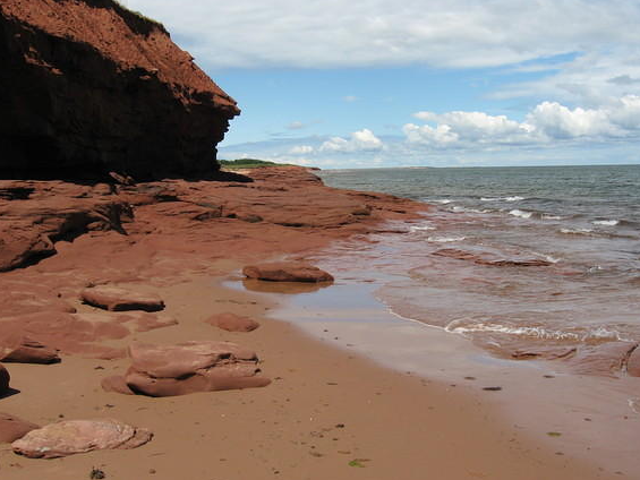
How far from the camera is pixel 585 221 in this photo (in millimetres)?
26810

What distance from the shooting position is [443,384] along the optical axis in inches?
235

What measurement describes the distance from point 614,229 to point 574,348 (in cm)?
1828

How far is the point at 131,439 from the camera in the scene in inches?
168

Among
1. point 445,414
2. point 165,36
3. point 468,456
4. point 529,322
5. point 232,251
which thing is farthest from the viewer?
point 165,36

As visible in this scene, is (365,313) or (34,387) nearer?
(34,387)

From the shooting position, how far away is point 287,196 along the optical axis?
2192 centimetres

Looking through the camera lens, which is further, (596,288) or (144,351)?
(596,288)

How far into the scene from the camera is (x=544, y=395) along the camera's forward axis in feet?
18.6

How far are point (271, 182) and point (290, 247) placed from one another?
461 inches

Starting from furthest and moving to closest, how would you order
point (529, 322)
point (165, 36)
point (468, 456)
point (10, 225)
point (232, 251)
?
point (165, 36) → point (232, 251) → point (10, 225) → point (529, 322) → point (468, 456)

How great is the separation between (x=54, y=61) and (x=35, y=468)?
15.0 meters

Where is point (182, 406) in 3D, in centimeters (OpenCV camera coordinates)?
(-115, 140, 507)

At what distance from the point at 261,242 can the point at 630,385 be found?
38.7 ft

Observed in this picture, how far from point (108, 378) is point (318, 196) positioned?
18158mm

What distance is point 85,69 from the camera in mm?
17284

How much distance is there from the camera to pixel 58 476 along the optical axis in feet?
12.2

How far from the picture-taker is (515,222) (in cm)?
2613

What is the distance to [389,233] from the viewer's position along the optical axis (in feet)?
67.7

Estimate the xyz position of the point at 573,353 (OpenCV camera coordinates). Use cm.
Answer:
(293, 132, 702)

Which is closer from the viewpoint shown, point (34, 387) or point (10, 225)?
point (34, 387)

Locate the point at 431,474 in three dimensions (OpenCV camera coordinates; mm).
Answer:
(745, 1578, 4076)

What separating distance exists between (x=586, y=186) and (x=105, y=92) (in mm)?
51475
